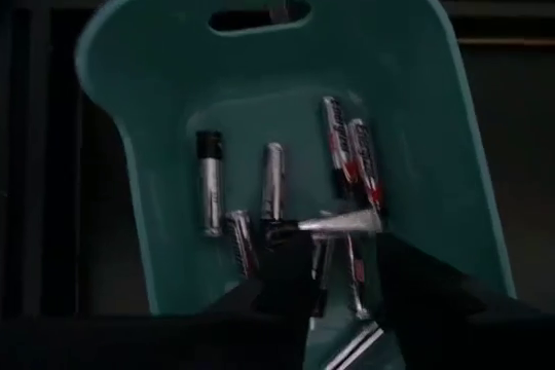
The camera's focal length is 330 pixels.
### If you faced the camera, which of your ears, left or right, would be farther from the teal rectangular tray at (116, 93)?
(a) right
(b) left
(b) left

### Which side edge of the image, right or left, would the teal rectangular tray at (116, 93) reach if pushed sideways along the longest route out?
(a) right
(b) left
(a) right

